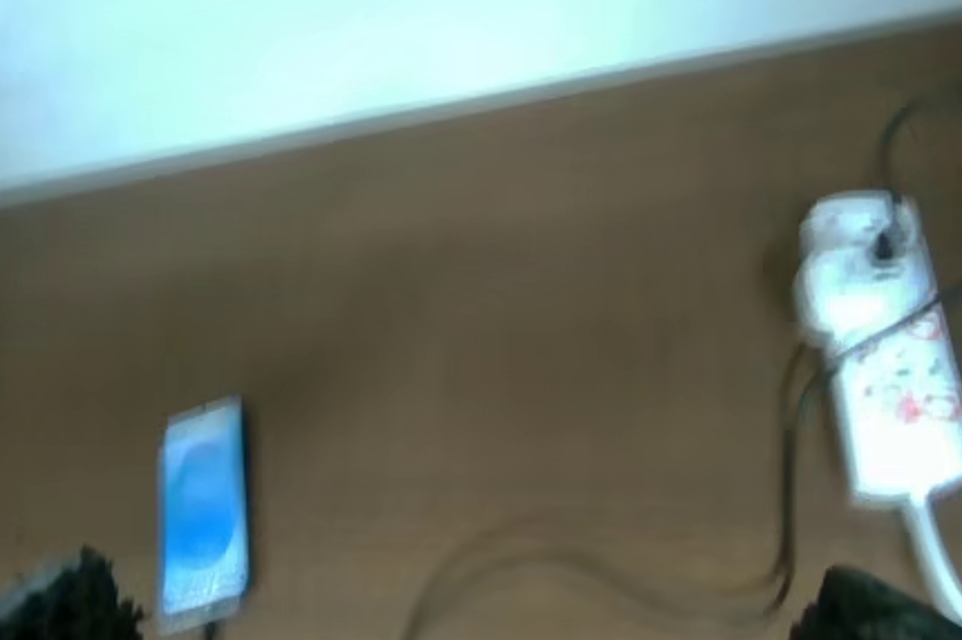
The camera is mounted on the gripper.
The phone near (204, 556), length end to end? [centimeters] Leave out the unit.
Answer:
17.2
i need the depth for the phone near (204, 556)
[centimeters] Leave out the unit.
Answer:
55.0
